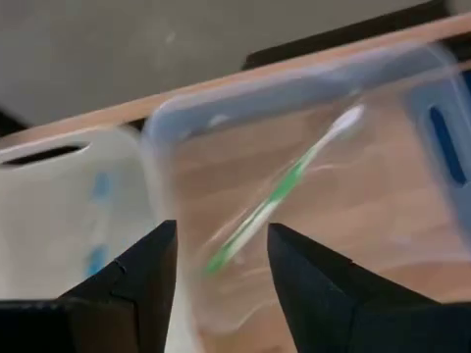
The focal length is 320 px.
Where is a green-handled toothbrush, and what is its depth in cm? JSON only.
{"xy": [349, 118], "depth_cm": 27.0}
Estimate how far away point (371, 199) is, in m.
0.265
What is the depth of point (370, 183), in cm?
26.6
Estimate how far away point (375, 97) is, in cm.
27.3
